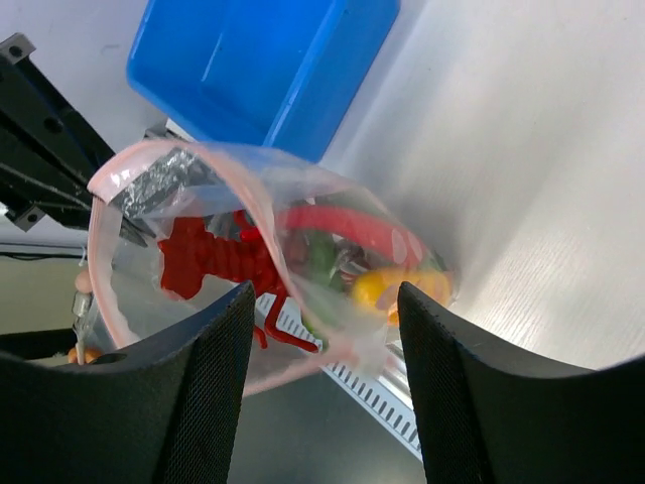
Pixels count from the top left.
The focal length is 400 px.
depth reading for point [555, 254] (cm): 37.9
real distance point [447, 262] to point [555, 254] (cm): 10.7
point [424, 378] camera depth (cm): 10.5
